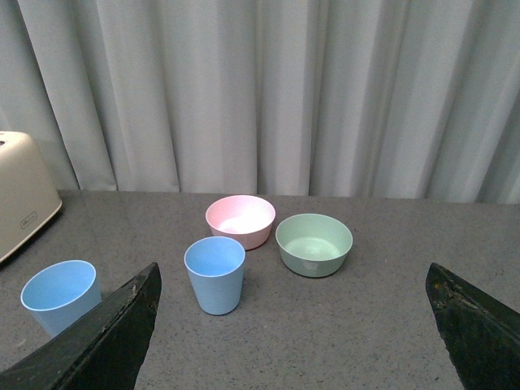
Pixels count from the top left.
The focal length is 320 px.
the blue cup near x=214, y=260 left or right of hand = left
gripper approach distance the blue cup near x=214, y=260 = 27.3 cm
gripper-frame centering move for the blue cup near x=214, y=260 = 7.4 cm to the left; 23.1 cm down
